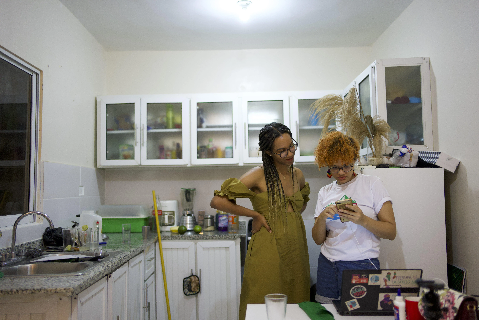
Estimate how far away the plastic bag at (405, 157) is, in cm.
195.0
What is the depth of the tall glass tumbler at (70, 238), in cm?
207.4
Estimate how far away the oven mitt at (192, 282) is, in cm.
262.1
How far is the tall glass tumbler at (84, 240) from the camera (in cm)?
201.8
